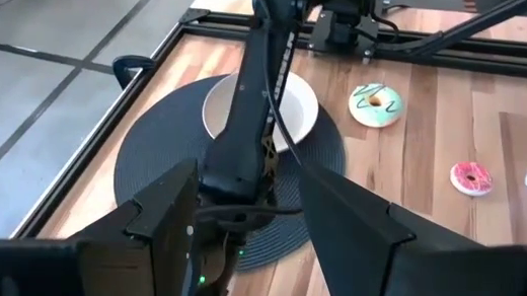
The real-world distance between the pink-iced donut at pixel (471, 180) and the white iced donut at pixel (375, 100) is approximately 7.0 inches.
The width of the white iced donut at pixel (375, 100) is 3.3 inches.
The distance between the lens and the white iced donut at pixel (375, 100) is 21.8 inches.
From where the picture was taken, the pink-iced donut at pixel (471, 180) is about 17.9 inches away.
